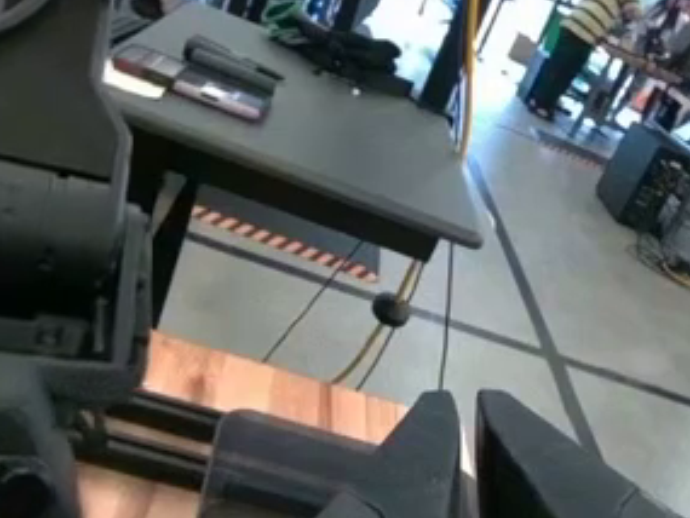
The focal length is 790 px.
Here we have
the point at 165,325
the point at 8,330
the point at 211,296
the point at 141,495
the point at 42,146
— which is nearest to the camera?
the point at 8,330

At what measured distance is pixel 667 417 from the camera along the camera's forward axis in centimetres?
289.7

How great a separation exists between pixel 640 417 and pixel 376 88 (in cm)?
210.0

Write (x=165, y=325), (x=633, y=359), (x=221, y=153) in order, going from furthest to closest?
(x=633, y=359) → (x=165, y=325) → (x=221, y=153)

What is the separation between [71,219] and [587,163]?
5968 millimetres

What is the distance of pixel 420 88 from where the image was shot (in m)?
1.256

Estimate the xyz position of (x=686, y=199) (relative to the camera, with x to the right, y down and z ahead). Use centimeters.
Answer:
(213.8, -37.1, 476.7)

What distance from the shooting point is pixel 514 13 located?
5.647 metres

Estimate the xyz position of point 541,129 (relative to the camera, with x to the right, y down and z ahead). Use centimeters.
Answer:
(148.2, -97.1, 583.4)

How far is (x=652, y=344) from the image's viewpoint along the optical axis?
11.354 ft

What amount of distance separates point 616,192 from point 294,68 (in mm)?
4349

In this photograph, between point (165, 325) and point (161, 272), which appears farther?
point (165, 325)

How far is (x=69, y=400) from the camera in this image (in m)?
0.225

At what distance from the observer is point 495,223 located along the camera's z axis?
4.121m

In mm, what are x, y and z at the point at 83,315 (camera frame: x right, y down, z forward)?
(-80, 18, 245)

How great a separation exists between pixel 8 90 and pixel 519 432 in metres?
0.216

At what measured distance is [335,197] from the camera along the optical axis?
2.691 ft

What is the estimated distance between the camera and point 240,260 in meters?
2.712

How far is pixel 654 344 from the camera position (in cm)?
347.2

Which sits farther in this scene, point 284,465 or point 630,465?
point 630,465

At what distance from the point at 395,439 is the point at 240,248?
2719 millimetres

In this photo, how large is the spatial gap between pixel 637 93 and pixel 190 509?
5617 mm

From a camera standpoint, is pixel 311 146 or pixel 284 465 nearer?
pixel 284 465
